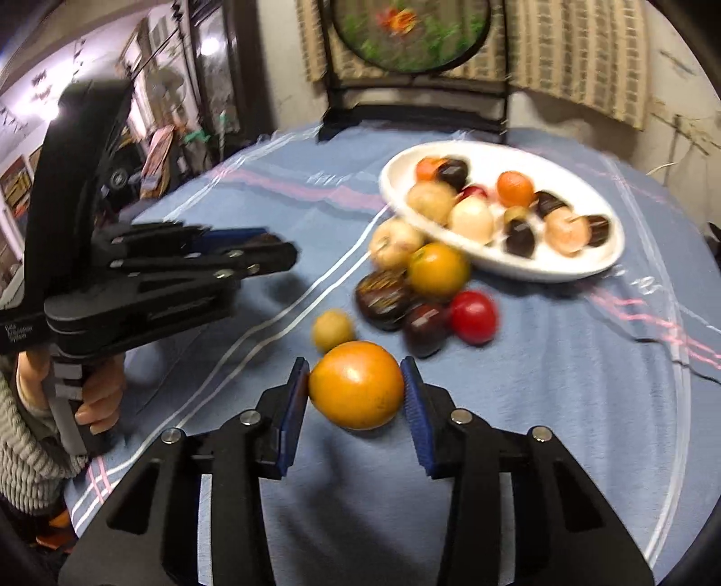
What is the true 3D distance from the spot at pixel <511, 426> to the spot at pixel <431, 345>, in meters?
0.064 m
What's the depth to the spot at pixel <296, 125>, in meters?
1.352 m
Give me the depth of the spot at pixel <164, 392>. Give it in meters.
0.146 m
